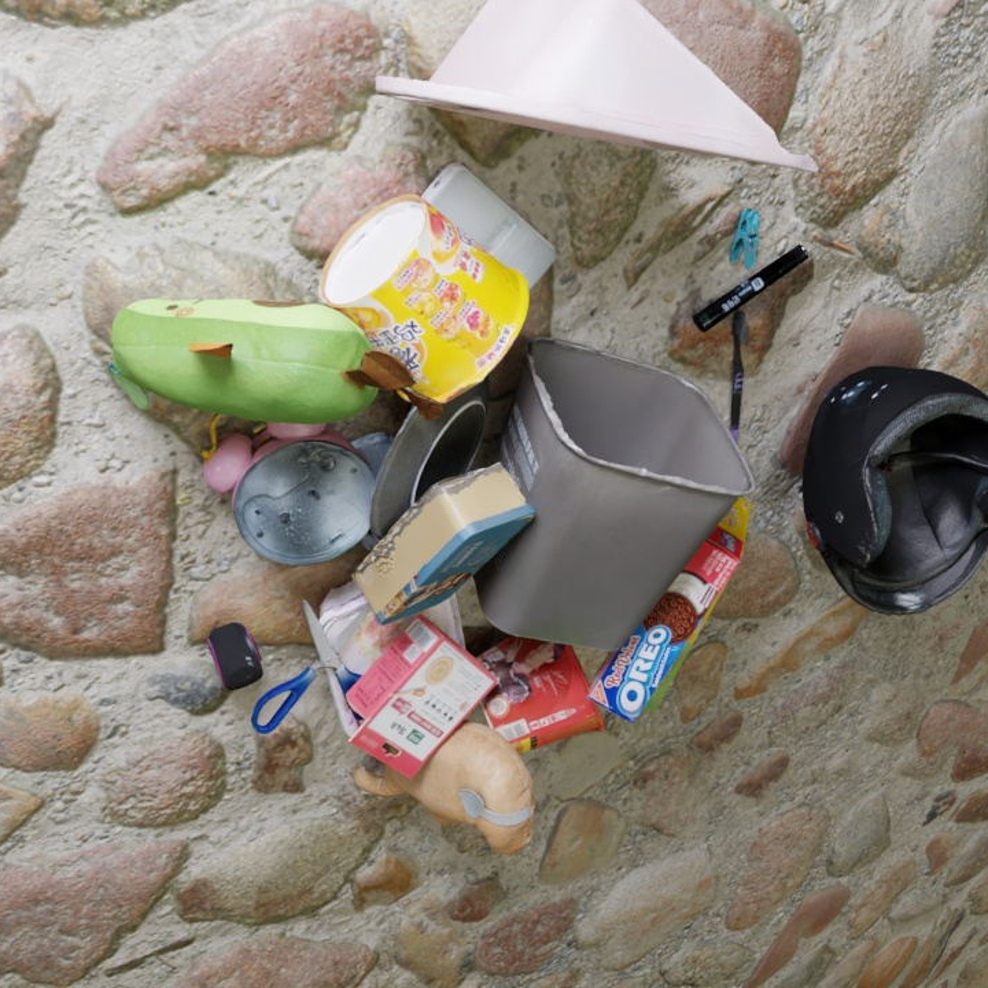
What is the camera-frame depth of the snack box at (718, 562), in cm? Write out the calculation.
Opposite edges: (745, 497), (614, 715)
Physical span across the line of sight ≈ 26.7 cm
Apparent span = √((745 - 614)² + (715 - 497)²) = 254 px
Focal length ≈ 1260 px
Distance = focal length × physical span / apparent span = 1260 × 26.7 / 254 = 132.4 cm
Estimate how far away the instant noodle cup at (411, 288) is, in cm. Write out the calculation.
Opposite edges: (356, 222), (498, 363)
Physical span across the line of sight ≈ 15.5 cm
Apparent span = √((498 - 356)² + (363 - 222)²) = 200 px
Distance = focal length × physical span / apparent span = 1260 × 15.5 / 200 = 97.7 cm
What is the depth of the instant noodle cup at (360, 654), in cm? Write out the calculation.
Opposite edges: (323, 667), (462, 620)
Physical span across the line of sight ≈ 14.1 cm
Apparent span = √((462 - 323)² + (667 - 620)²) = 147 px
Distance = focal length × physical span / apparent span = 1260 × 14.1 / 147 = 120.9 cm
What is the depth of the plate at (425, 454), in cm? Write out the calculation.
Opposite edges: (482, 384), (365, 542)
Physical span across the line of sight ≈ 16.8 cm
Apparent span = √((482 - 365)² + (542 - 384)²) = 197 px
Distance = focal length × physical span / apparent span = 1260 × 16.8 / 197 = 107.5 cm
